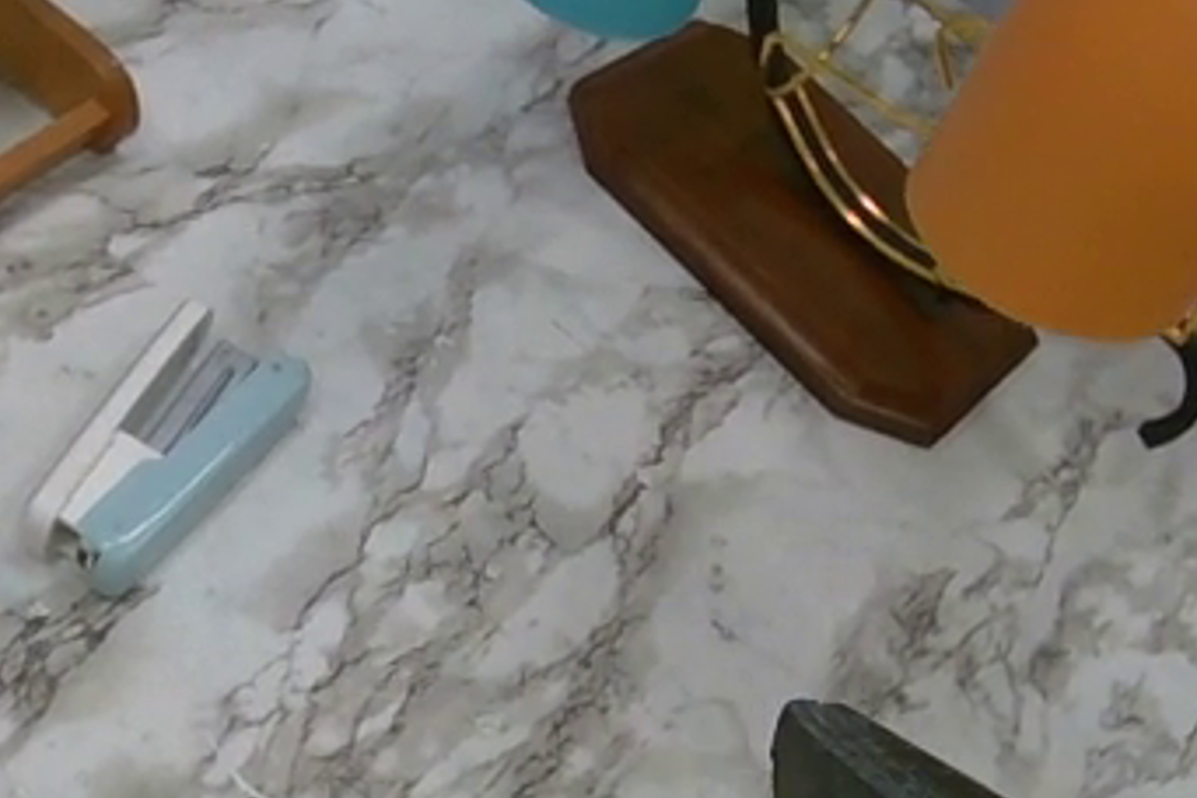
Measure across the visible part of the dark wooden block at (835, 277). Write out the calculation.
Real span ≈ 20.9 cm
Edges: (624, 61), (966, 411)
Span in the image = √((966 − 624)² + (411 − 61)²) = 489 px
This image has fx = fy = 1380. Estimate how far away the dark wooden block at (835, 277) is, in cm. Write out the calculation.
Distance from the camera = focal length × real span / span in the image = 1380 × 20.9 / 489 = 59.0 cm
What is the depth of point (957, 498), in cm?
55.3
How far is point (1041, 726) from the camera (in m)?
0.51
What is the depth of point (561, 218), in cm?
56.1
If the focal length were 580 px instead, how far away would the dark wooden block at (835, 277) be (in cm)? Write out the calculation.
Distance from the camera = focal length × real span / span in the image = 580 × 20.9 / 489 = 24.8 cm
